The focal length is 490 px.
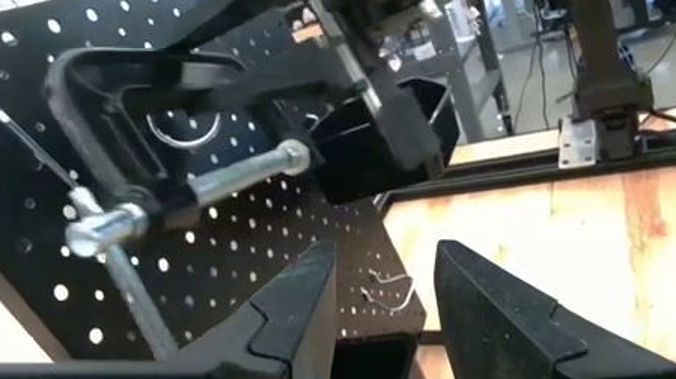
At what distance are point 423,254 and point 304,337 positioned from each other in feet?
2.139

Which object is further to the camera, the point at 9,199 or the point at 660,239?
the point at 660,239

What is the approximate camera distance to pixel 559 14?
1121 millimetres

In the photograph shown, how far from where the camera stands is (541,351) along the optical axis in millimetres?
61

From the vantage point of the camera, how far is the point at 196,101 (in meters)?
0.228

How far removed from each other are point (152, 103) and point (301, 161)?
8.4 centimetres

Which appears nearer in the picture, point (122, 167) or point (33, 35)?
point (122, 167)

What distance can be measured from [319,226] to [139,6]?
0.669ft

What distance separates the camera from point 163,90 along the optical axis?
0.676ft

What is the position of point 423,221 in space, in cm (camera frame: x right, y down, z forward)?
(13.7, 5.1, 77.5)

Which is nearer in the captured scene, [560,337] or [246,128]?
[560,337]

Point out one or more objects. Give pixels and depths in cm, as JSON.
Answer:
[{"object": "black C-clamp", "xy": [89, 124], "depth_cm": 16.1}]

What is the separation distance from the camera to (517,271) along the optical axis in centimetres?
59.0

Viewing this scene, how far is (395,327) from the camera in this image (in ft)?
1.573

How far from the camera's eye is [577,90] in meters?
0.649

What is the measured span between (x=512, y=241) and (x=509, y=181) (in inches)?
5.89

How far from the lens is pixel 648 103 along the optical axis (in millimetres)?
625

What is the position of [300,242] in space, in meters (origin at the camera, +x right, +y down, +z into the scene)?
(-0.028, 0.040, 0.369)
